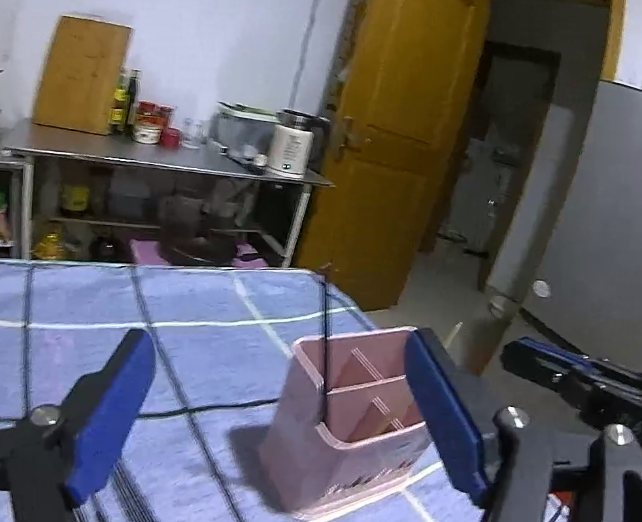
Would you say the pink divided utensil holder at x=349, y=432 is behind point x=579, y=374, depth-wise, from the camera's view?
yes
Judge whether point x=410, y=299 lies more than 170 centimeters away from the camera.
yes
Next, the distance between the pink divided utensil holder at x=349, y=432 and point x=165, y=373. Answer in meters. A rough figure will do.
0.21 meters
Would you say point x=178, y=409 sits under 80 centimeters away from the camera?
yes
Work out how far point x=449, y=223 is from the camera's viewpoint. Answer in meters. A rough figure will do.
It's 3.78 meters away.
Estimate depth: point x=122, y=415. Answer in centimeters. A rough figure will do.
It's about 9 centimeters away.
